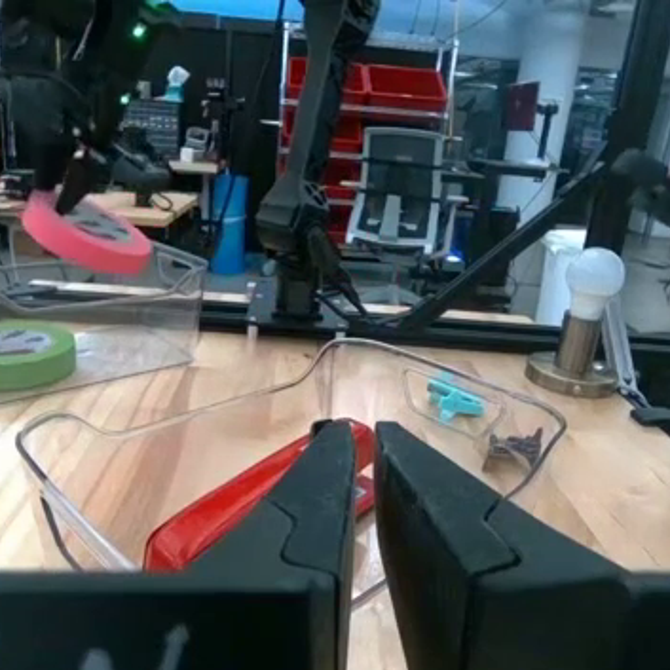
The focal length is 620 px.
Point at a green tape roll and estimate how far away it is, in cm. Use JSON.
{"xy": [12, 353], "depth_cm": 54.9}
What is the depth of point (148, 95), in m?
4.327
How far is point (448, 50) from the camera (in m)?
3.921
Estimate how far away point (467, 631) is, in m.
0.061
